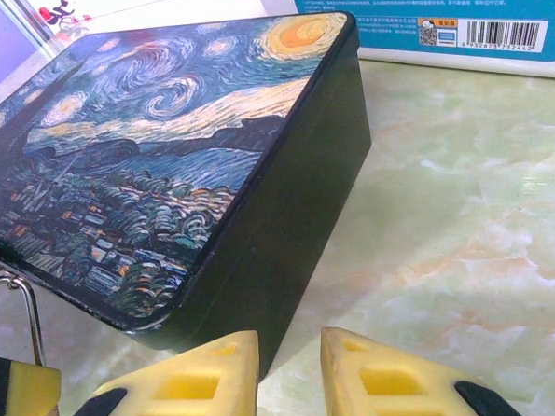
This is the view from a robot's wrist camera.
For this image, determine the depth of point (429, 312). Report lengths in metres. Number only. 0.16
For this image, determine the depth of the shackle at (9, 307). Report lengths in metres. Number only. 0.26
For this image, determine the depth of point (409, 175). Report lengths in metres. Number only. 0.21
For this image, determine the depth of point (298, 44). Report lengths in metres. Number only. 0.18
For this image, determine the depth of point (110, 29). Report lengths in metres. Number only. 0.57
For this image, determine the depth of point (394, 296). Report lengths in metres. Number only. 0.17
